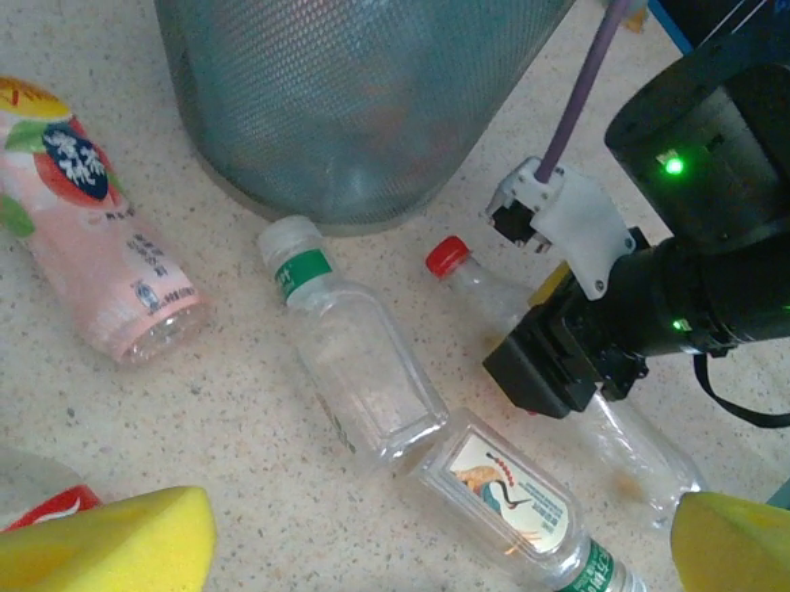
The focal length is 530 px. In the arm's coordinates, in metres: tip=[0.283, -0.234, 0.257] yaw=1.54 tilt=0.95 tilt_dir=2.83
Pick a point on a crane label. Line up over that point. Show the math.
Crane label: pixel (508, 503)
Spot straight below the gripper: (290, 545)
Error right in the picture ≈ 0.110 m
Error up in the picture ≈ 0.023 m
Picture right, in the arm's axes = (cos(yaw), sin(yaw)) = (cos(1.54), sin(1.54)) = (0.031, 1.000)
Picture up, in the arm's axes = (-sin(yaw), cos(yaw)) = (-1.000, 0.031)
Move = error right · picture right + error up · picture up = 0.110 · (0.031, 1.000) + 0.023 · (-1.000, 0.031) = (-0.020, 0.111) m
Goal = tip + move = (0.283, -0.234) + (-0.020, 0.111) = (0.263, -0.123) m
Length of the move = √((-0.020)² + 0.111²) = 0.113 m
Lined up to begin with (within 0.02 m)? 0.113 ≥ 0.02, so no
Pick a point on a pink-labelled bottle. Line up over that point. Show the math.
Pink-labelled bottle: pixel (102, 244)
Spot straight below the gripper: (290, 545)
Error right in the picture ≈ -0.119 m
Error up in the picture ≈ 0.141 m
Picture right, in the arm's axes = (cos(yaw), sin(yaw)) = (cos(1.54), sin(1.54)) = (0.031, 1.000)
Picture up, in the arm's axes = (-sin(yaw), cos(yaw)) = (-1.000, 0.031)
Move = error right · picture right + error up · picture up = -0.119 · (0.031, 1.000) + 0.141 · (-1.000, 0.031) = (-0.145, -0.115) m
Goal = tip + move = (0.283, -0.234) + (-0.145, -0.115) = (0.138, -0.349) m
Length of the move = √((-0.145)² + (-0.115)²) = 0.185 m
Lined up to begin with (within 0.02 m)? 0.185 ≥ 0.02, so no
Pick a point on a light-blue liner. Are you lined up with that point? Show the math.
Light-blue liner: pixel (354, 110)
Spot straight below the gripper: (290, 545)
Error right in the picture ≈ -0.006 m, ignoring height (the point only appears right of the landing spot because of the viewpoint)
Error up in the picture ≈ 0.203 m
Picture right, in the arm's axes = (cos(yaw), sin(yaw)) = (cos(1.54), sin(1.54)) = (0.031, 1.000)
Picture up, in the arm's axes = (-sin(yaw), cos(yaw)) = (-1.000, 0.031)
Move = error right · picture right + error up · picture up = -0.006 · (0.031, 1.000) + 0.203 · (-1.000, 0.031) = (-0.203, 0.000) m
Goal = tip + move = (0.283, -0.234) + (-0.203, 0.000) = (0.080, -0.234) m
Length of the move = √((-0.203)² + 0.000²) = 0.203 m
Lined up (within 0.02 m)? 0.203 ≥ 0.02, so no
